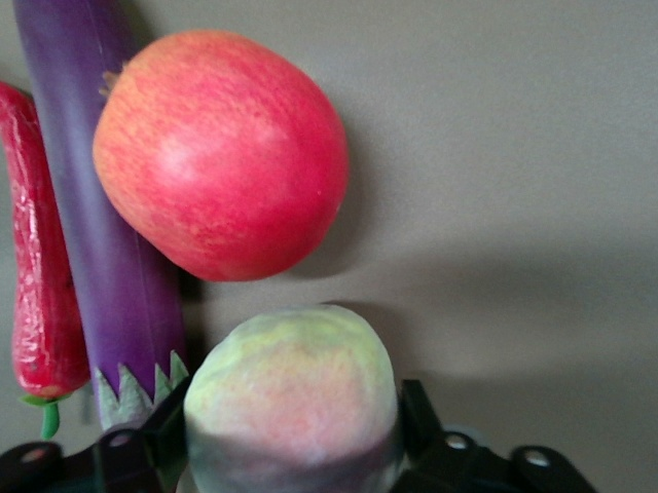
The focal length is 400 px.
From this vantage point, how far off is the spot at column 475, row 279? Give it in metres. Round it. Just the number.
0.16
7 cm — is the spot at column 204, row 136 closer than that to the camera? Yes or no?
No
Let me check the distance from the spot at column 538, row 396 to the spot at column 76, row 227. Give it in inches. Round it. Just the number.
7
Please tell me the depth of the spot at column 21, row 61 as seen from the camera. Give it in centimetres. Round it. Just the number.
19
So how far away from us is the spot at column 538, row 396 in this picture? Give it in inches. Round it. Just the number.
6
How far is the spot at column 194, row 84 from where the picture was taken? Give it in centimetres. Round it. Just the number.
10
